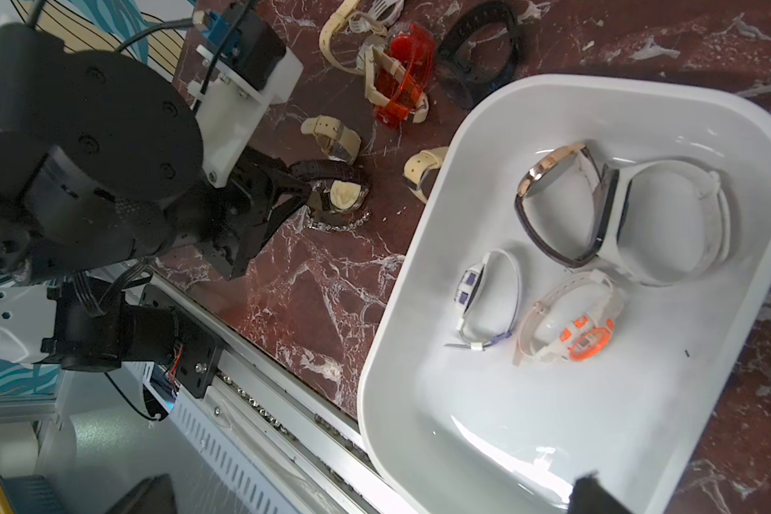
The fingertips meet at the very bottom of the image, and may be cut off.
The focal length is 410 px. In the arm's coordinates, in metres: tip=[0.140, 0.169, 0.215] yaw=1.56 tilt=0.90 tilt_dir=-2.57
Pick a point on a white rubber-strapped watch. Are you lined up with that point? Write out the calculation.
White rubber-strapped watch: pixel (704, 180)
Where the gripper would land, going straight down: (550, 423)
Offset right in the image: about 0.095 m
Offset up in the image: about 0.123 m
Image right, in the arm's axes = (cos(yaw), sin(yaw)) = (cos(1.56), sin(1.56)) = (0.011, 1.000)
Image up, in the arm's axes = (-sin(yaw), cos(yaw)) = (-1.000, 0.011)
Move = offset right * image right + offset up * image up = 0.095 * (0.011, 1.000) + 0.123 * (-1.000, 0.011) = (-0.122, 0.096) m
New position = tip + move = (0.140, 0.169) + (-0.122, 0.096) = (0.018, 0.265) m
Distance to move = sqrt((-0.122)^2 + 0.096^2) = 0.155 m
Lined up (within 0.02 m)? 0.155 >= 0.02, so no
